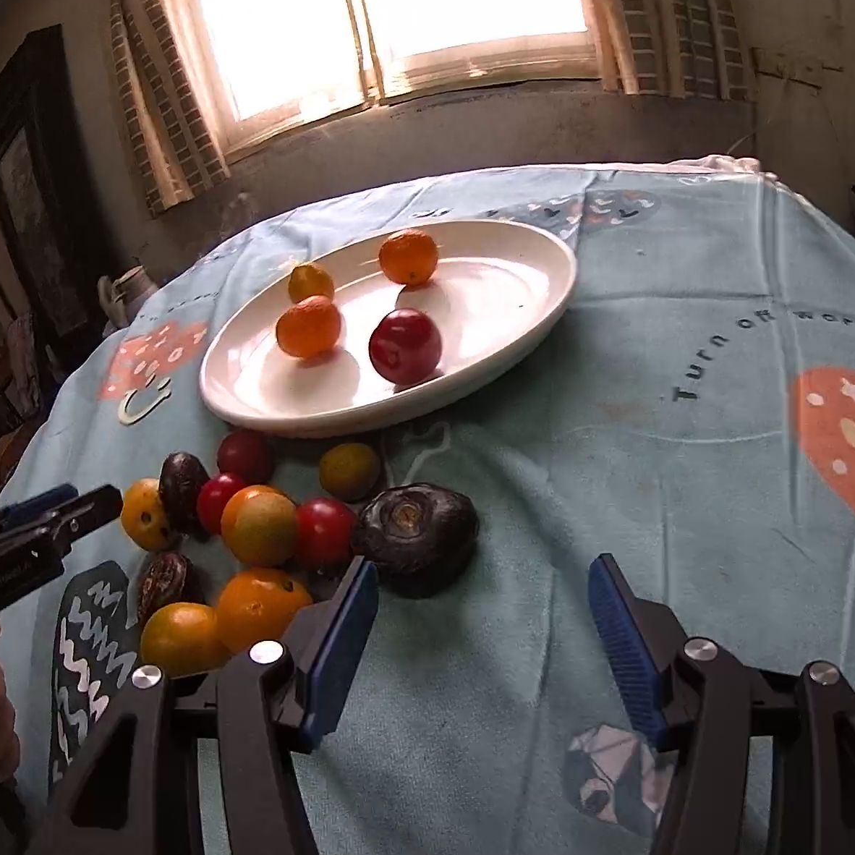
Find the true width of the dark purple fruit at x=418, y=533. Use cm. 4.3 centimeters
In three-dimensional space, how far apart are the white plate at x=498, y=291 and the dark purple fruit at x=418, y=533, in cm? 19.6 centimeters
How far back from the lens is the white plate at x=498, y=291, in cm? 28.9 centimeters
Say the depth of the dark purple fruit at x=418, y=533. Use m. 0.154 meters
